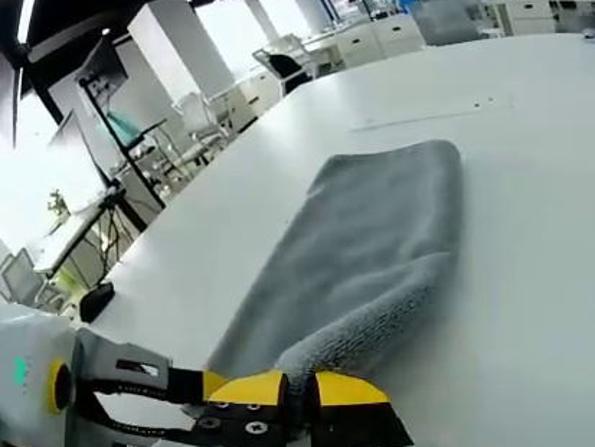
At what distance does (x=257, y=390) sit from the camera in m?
0.091

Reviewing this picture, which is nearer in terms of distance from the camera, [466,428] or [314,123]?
[466,428]

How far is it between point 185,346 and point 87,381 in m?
0.172

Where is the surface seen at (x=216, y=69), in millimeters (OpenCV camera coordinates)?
(-1258, -2444, 4260)

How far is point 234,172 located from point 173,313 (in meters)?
0.390

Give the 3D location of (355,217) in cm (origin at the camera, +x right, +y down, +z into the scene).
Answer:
(5.9, -0.7, 30.6)

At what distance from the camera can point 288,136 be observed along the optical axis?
695 millimetres

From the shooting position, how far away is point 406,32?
2.117 meters

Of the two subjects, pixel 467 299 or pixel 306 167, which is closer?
pixel 467 299

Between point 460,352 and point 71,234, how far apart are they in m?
0.791

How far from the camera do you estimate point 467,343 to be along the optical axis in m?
0.171

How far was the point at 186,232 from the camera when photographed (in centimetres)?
53.3

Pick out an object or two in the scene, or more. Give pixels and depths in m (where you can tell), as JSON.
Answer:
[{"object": "table", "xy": [565, 188]}, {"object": "towel", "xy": [369, 255], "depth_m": 0.258}]

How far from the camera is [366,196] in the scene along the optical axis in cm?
32.3

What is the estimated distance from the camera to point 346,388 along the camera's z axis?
9.1 centimetres

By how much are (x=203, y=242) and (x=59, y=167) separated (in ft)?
2.229

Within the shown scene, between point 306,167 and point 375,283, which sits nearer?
point 375,283

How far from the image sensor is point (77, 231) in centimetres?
58.8
